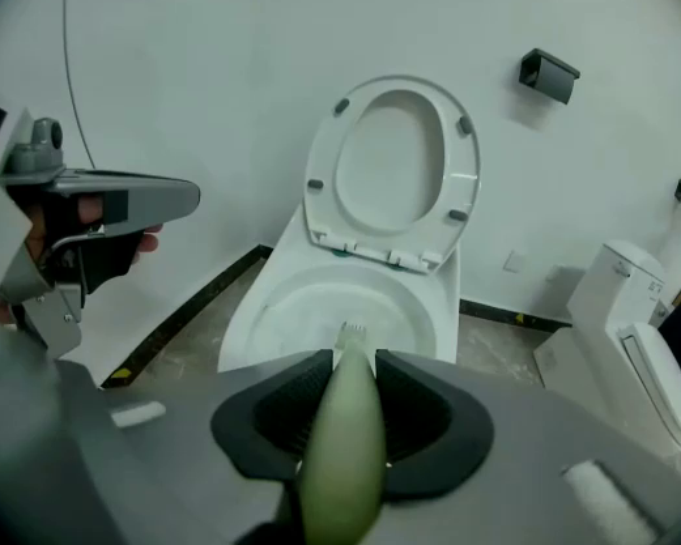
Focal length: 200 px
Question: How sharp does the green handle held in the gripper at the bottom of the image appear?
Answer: Blurred and out of focus

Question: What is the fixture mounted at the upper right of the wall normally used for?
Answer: It is normally used for holding and dispensing toilet paper.

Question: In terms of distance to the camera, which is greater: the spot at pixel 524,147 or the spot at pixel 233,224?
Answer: spot at pixel 233,224

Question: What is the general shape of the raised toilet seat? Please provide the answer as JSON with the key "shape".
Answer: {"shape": "oval"}

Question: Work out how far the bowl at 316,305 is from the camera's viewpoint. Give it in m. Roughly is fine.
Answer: 0.44

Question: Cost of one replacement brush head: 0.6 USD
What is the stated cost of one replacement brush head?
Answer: The stated cost of one replacement brush head is 0.6 USD.

